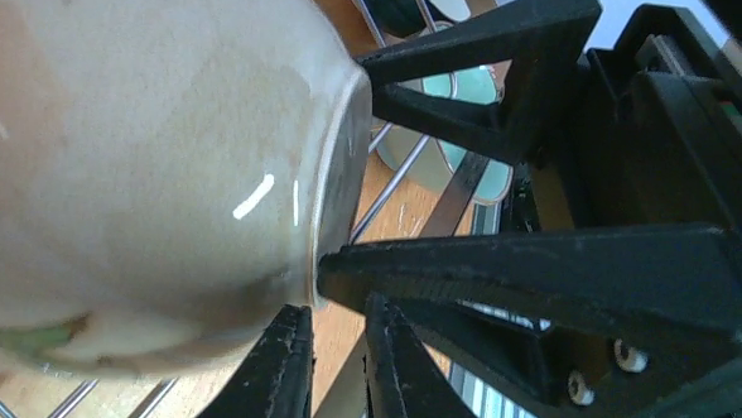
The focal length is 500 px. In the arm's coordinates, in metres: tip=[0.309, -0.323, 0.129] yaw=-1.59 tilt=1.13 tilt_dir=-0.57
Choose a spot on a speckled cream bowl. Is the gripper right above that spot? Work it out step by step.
Speckled cream bowl: at (90, 147)
Spot straight below the gripper: (79, 347)
Offset right in the image: about -0.045 m (measured in the arm's xy plane; from this camera angle, the point appears right of the landing spot)
Offset up in the image: about 0.029 m
Image right, in the arm's axes = (cos(yaw), sin(yaw)) = (cos(-1.59), sin(-1.59)) = (-0.019, -1.000)
Image up, in the arm's axes = (-sin(yaw), cos(yaw)) = (1.000, -0.019)
Move = offset right * image right + offset up * image up = -0.045 * (-0.019, -1.000) + 0.029 * (1.000, -0.019) = (0.030, 0.044) m
New position = tip + move = (0.309, -0.323) + (0.030, 0.044) = (0.339, -0.279) m
Distance to move = sqrt(0.030^2 + 0.044^2) = 0.053 m
Lined up (within 0.02 m)? 0.053 >= 0.02, so no
